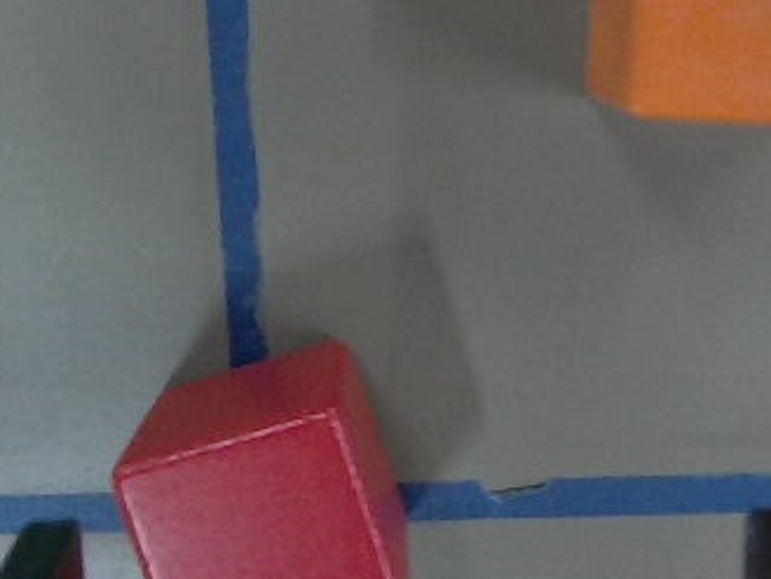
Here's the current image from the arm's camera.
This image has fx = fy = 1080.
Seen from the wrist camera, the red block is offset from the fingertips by 2.6cm to the left.
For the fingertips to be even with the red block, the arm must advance 5.6cm.
